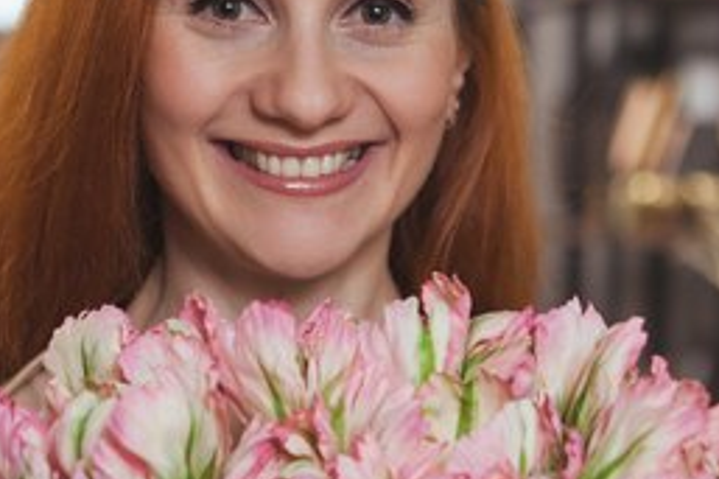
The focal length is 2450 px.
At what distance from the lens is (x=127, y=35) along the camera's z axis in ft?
3.98

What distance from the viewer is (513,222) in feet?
4.70

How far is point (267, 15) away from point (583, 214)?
4.09m

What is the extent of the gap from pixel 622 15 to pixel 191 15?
13.1 ft

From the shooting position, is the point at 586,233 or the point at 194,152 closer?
the point at 194,152

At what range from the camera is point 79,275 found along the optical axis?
1332mm

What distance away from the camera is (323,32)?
1.20 meters

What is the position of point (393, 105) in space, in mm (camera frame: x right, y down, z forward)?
(17, -68, 1237)

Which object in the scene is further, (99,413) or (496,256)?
(496,256)

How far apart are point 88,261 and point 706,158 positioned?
3625mm

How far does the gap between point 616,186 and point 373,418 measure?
13.6 feet

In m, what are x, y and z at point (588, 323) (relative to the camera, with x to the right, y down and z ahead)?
(0.09, 0.03, 1.01)

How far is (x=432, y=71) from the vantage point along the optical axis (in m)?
1.25

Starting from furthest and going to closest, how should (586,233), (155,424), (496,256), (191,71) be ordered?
(586,233) → (496,256) → (191,71) → (155,424)

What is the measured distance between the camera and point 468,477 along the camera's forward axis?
913 millimetres

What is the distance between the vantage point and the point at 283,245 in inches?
48.6

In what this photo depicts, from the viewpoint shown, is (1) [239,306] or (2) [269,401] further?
(1) [239,306]

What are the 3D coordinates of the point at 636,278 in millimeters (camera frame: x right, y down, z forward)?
(563, 79, 4957)

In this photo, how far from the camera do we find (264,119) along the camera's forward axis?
47.6 inches

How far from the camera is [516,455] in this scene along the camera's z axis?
0.94m

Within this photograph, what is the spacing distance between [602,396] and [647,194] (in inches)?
155

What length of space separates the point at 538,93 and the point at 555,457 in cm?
484

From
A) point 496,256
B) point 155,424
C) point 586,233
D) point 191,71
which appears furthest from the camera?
point 586,233
